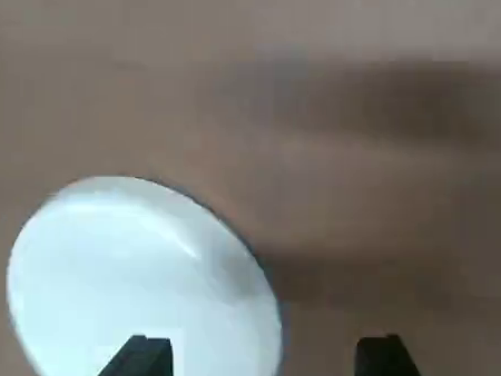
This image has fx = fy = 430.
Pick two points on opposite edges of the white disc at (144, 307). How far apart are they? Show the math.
Physical size ≈ 17.3 cm
Opposite edges: (15, 241), (275, 375)
Size in pixels = sqrt((275 - 15)^2 + (375 - 241)^2) = 292 px
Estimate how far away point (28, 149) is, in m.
0.26
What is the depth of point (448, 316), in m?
0.22
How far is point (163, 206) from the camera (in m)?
0.22
